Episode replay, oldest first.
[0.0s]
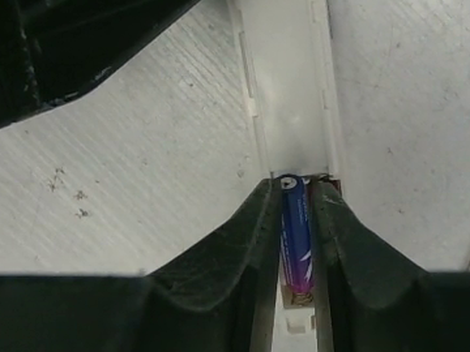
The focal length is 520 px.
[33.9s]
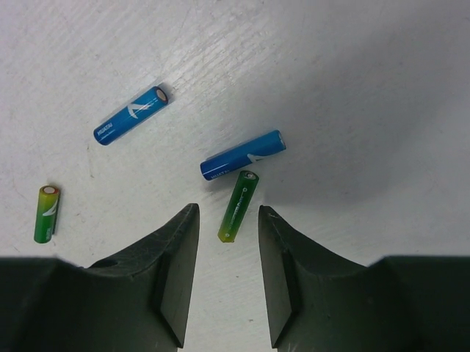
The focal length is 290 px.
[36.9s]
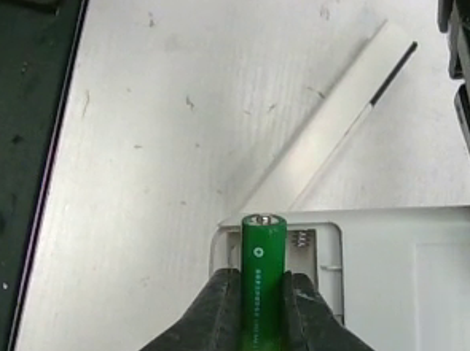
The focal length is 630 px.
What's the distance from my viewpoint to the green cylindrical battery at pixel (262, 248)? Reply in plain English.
From the viewpoint of this photo, the green cylindrical battery at pixel (262, 248) is 0.136m away.
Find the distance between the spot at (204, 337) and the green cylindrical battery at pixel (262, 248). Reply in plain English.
The segment joining the spot at (204, 337) and the green cylindrical battery at pixel (262, 248) has a length of 0.038m.
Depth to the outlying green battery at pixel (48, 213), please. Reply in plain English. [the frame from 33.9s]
The picture puts the outlying green battery at pixel (48, 213) at a depth of 0.178m.
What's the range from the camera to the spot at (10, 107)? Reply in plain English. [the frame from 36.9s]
The spot at (10, 107) lies at roughly 0.343m from the camera.
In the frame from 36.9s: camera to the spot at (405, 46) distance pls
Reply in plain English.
The range from the camera to the spot at (405, 46) is 0.364m.
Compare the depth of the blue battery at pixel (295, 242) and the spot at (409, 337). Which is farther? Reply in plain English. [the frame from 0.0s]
Of the blue battery at pixel (295, 242) and the spot at (409, 337), the more remote from the camera is the blue battery at pixel (295, 242).
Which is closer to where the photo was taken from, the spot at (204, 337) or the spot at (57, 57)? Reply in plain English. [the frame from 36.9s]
Checking the spot at (204, 337) against the spot at (57, 57), the one with less depth is the spot at (204, 337).
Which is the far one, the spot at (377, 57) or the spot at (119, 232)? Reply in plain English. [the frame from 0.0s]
Of the spot at (377, 57) and the spot at (119, 232), the camera is farther from the spot at (119, 232).
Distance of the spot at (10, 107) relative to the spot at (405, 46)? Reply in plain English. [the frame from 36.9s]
The direct distance between the spot at (405, 46) and the spot at (10, 107) works out to 0.223m.
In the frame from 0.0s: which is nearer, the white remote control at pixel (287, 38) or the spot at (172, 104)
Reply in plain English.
Between the white remote control at pixel (287, 38) and the spot at (172, 104), the one closer to the camera is the white remote control at pixel (287, 38).
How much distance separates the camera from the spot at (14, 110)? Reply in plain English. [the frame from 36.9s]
The distance from the camera to the spot at (14, 110) is 0.343m.
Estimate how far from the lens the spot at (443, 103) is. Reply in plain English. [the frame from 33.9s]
The picture puts the spot at (443, 103) at a depth of 0.122m.
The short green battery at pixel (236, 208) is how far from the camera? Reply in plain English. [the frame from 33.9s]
The estimated depth of the short green battery at pixel (236, 208) from the camera is 0.152m.
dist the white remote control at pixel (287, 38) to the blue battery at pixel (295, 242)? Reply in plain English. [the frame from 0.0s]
Going straight from the white remote control at pixel (287, 38) to the blue battery at pixel (295, 242) covers 0.061m.
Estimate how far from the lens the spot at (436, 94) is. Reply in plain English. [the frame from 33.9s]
Measured from the camera, the spot at (436, 94) is 0.121m away.
